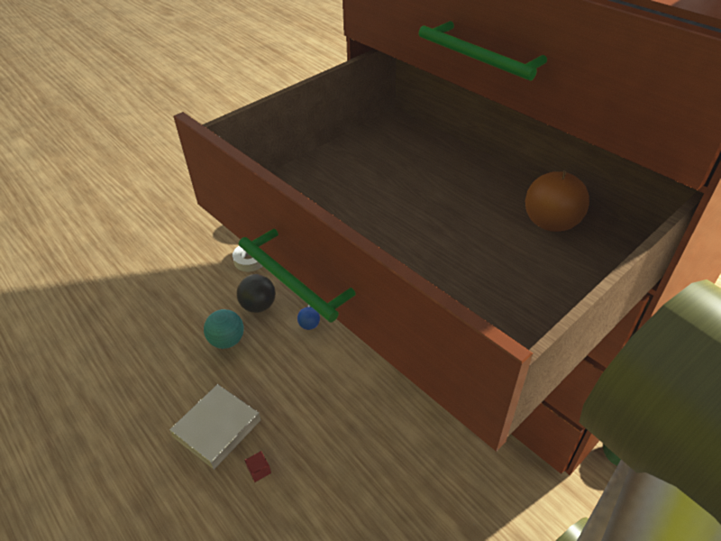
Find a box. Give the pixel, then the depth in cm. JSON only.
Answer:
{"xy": [215, 426], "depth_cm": 87.1}

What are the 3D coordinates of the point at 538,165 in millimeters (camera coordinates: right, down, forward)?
(208, -123, 680)

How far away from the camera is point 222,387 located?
0.920m

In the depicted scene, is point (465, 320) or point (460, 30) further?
point (460, 30)

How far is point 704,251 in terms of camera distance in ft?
1.994

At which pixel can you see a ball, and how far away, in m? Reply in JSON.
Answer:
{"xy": [308, 318], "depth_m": 1.000}

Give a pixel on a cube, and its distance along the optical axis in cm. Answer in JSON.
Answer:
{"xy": [258, 466], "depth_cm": 82.0}

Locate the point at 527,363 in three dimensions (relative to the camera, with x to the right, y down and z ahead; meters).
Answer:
(0.108, 0.060, 0.377)

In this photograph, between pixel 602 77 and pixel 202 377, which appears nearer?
pixel 602 77

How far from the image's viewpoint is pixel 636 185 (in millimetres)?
599

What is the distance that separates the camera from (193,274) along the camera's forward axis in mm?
1132

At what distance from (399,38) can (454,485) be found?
23.37 inches

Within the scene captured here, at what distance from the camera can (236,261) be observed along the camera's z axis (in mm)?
1128

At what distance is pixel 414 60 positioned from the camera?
63.1 centimetres

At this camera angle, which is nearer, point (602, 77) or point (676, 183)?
point (602, 77)

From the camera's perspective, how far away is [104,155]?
4.698 feet

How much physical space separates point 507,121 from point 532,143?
0.039 meters

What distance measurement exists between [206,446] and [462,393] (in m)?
0.532

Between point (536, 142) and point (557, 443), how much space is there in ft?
1.331

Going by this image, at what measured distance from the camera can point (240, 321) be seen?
982 mm
